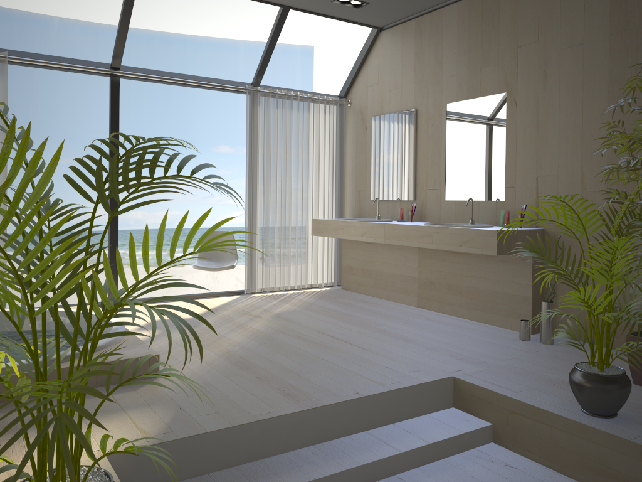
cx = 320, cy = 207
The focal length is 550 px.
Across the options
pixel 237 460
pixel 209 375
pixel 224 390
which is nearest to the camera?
pixel 237 460

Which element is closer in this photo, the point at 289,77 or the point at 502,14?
the point at 502,14

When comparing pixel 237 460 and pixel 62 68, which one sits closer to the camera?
pixel 237 460

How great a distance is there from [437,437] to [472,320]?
78.3 inches

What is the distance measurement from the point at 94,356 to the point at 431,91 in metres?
3.62

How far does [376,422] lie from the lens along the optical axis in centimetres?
277

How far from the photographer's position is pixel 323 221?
5.67m

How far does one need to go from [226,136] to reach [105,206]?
1462 centimetres

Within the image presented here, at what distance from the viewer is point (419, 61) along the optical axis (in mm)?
5263

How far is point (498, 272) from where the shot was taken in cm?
432

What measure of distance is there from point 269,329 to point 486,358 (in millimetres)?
1569

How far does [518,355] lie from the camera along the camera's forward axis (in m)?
3.51

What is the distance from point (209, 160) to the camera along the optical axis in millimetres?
15593

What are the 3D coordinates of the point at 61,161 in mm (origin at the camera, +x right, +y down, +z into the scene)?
(-6598, -1168, 14090)

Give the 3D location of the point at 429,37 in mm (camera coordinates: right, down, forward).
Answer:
(1009, -1578, 5147)

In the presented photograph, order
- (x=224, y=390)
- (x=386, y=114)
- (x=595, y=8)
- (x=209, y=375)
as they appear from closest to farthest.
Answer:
1. (x=224, y=390)
2. (x=209, y=375)
3. (x=595, y=8)
4. (x=386, y=114)

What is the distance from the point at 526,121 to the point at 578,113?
1.42ft

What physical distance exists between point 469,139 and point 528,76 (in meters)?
0.72

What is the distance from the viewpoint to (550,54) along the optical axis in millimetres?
4092

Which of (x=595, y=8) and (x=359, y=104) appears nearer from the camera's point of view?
(x=595, y=8)

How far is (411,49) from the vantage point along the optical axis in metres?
5.35

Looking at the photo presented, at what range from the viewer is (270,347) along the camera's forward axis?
3630mm

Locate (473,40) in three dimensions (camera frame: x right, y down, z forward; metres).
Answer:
(1.29, -1.42, 4.71)
